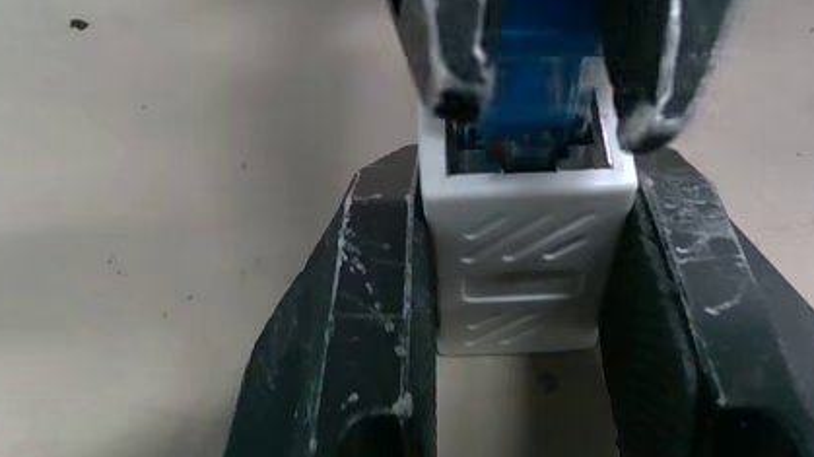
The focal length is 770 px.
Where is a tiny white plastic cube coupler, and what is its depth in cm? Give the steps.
Pixel: (523, 244)
Edges: (430, 232), (628, 209)
Size in the image = sqrt((628 - 430)^2 + (232 - 209)^2) = 199 px
True size: about 2.0 cm
Distance from the camera = focal length * true size / size in the image = 770 * 2.0 / 199 = 7.7 cm
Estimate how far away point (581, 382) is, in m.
0.088
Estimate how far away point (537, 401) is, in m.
0.087
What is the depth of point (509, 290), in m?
0.082
